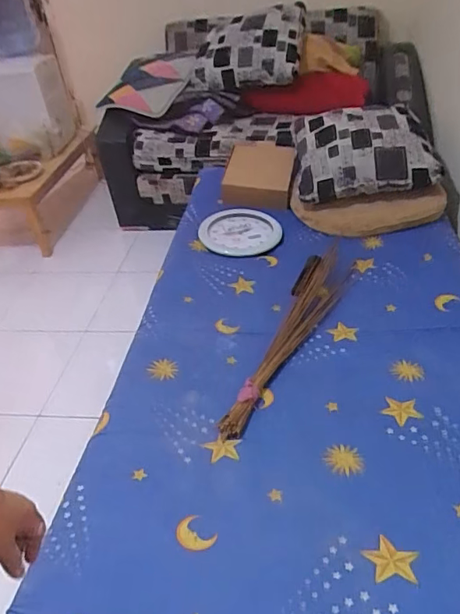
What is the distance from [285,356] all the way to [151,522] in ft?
1.648

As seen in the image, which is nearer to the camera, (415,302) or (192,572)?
(192,572)

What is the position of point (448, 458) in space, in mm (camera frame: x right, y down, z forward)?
(414, 286, 924)

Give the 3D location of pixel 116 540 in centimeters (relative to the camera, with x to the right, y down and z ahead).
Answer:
(-19.2, 39.6, 84.4)

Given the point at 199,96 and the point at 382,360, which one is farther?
the point at 199,96

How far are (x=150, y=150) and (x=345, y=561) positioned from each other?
165.2 cm

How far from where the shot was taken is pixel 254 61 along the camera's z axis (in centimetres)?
172.7

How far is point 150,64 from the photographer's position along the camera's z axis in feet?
6.290

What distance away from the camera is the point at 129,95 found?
78.05 inches

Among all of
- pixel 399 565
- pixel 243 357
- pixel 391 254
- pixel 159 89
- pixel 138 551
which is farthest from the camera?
pixel 159 89

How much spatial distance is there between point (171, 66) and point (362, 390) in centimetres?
149.1

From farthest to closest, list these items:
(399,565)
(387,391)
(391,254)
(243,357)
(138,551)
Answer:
(391,254) → (243,357) → (387,391) → (138,551) → (399,565)

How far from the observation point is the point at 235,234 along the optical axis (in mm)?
1639

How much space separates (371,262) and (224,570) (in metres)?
1.002

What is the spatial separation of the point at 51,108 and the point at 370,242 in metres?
1.413

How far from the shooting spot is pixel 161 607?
73.0cm

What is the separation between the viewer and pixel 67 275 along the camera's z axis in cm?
200.0

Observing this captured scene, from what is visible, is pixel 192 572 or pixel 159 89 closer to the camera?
pixel 192 572

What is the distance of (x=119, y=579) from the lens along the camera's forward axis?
0.781 metres

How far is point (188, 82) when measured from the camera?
1.833 metres

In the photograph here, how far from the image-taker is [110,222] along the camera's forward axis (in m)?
2.176

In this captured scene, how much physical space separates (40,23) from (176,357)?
1.983 m

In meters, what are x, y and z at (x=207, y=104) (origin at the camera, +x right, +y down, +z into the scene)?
(-0.089, -0.783, 1.886)
